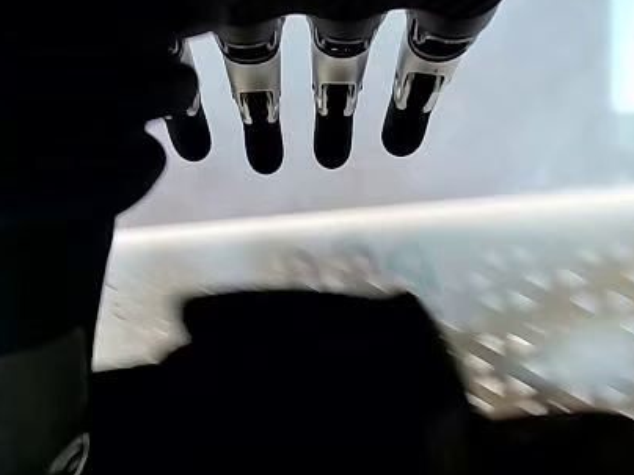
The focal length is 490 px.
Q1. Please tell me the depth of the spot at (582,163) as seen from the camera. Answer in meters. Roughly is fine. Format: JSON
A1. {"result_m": 0.44}

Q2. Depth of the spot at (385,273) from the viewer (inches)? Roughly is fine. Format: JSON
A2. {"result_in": 9}

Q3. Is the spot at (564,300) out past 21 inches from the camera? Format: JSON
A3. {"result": false}

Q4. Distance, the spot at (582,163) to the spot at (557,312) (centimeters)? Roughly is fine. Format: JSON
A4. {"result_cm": 28}

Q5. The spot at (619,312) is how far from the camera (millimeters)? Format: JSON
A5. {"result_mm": 205}

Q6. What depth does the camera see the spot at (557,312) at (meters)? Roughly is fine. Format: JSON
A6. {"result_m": 0.21}

